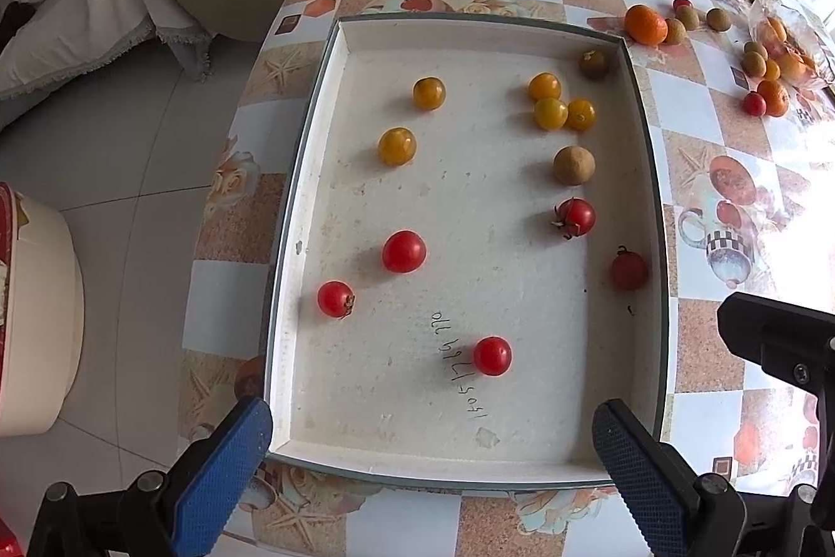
<question>Taking the white tray at (362, 393) as reference, does the matte tan round fruit at (574, 164) lie to the right or left of it in the picture?</question>
<answer>right</answer>
<question>For reaching the white tray at (362, 393), does the matte tan round fruit at (574, 164) go up or down in the picture?</question>
<answer>down</answer>
<question>Would you say the red tomato at (403, 252) is wider than 5.3 cm? Return a boolean.</question>
<answer>false</answer>
<question>To land on the white tray at (362, 393), should the red tomato at (403, 252) move up or down on screen?</question>
<answer>down</answer>
<question>Against the red tomato at (403, 252), is the matte tan round fruit at (574, 164) positioned right or left in this shot?</question>
<answer>right</answer>
